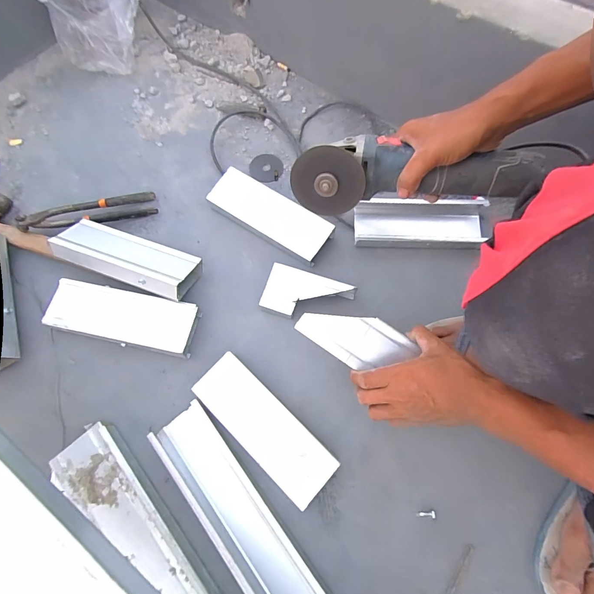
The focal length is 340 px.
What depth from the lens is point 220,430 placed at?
462mm

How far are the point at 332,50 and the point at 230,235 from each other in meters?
0.431

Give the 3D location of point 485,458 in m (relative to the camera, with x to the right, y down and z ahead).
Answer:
(0.256, 0.220, 0.465)

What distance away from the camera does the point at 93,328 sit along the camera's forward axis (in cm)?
50.4

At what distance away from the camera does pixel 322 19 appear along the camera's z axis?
0.623 m

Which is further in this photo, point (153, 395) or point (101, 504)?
point (153, 395)

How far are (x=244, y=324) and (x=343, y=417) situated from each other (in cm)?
20.5

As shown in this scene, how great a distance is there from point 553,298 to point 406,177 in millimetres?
294

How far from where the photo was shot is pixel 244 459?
45.4 centimetres

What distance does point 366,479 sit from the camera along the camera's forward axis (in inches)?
18.22

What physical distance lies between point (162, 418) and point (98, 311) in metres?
0.191

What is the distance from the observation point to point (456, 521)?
0.450 metres

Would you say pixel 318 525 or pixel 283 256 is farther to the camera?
pixel 283 256

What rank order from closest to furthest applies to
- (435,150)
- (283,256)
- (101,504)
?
(435,150) → (101,504) → (283,256)

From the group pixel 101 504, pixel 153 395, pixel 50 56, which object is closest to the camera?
pixel 101 504

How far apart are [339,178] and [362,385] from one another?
25.7 cm

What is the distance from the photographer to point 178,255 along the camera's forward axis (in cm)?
54.8

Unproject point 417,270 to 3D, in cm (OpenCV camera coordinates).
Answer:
(20.2, -4.5, 57.3)

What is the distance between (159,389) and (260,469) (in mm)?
190

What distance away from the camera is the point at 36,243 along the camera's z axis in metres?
0.565

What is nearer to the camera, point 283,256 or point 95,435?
point 95,435

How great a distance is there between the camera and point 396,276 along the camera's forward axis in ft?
1.881

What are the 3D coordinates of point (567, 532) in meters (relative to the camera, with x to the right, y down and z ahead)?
(0.341, 0.296, 0.432)
